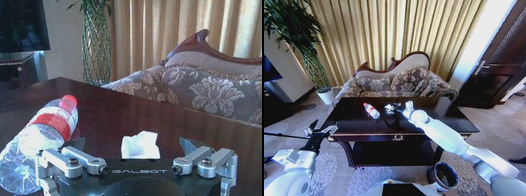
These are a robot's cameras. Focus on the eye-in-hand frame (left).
When point x=237, y=148 and the bottle near x=39, y=140 are compared by distance to the camera, the closer is the bottle near x=39, y=140.
The Euclidean distance from the bottle near x=39, y=140 to point x=140, y=58 measures 2.4 meters.
Measured from the camera, point x=140, y=58 is 2.5 meters away.
Measured from the camera, the closer of point x=157, y=28 and point x=80, y=66 is point x=157, y=28.
Between point x=63, y=12 and point x=239, y=144, the distance is 2.7 meters.
From where the picture was taken, point x=205, y=53 is about 1.5 meters away.
Checking point x=63, y=12 against point x=239, y=144, the farther from the camera turns out to be point x=63, y=12.
